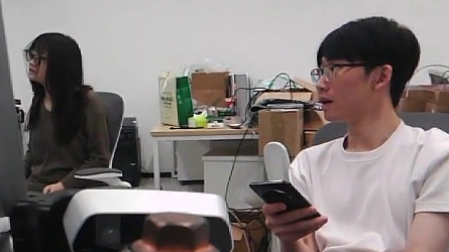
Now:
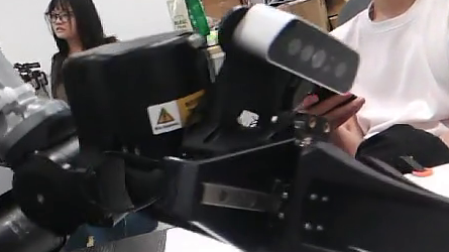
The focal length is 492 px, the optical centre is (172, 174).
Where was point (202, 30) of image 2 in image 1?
[185, 111]
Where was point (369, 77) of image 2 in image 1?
[335, 200]
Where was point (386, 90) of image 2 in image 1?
[347, 216]
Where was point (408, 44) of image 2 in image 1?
[372, 179]
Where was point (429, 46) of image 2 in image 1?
[391, 186]
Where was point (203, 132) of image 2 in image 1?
out of view
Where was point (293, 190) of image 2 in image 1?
out of view
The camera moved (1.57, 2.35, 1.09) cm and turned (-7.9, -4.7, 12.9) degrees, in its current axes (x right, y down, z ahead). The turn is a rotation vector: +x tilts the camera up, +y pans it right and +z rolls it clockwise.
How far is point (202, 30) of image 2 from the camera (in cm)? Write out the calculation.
Same point in image 1: (185, 111)
Lens distortion: small
Corrected for the turn = (185, 111) rotated by (7.9, 4.7, -12.9) degrees = (204, 34)
Disparity in y = 34 - 30 = 4 px, too small to triangulate
Depth by eye ≈ 284.7 cm
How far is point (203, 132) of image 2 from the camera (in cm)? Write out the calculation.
Same point in image 1: out of view, so can't triangulate
Depth by eye ≈ 24.8 cm
